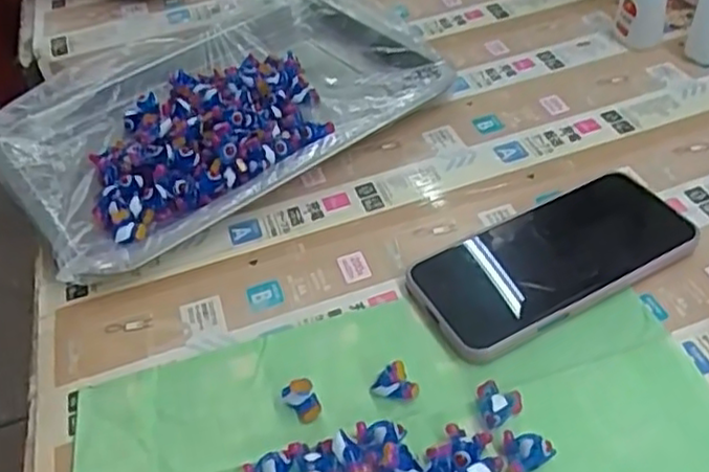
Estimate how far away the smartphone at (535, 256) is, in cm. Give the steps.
Edge pixels: (435, 324), (671, 208)
Real span parallel to the image plane ≈ 15.1 cm
Span in the image = √((671 - 435)² + (324 - 208)²) = 263 px
Focal length ≈ 720 px
Depth = focal length × real span / span in the image = 720 × 15.1 / 263 = 41.3 cm
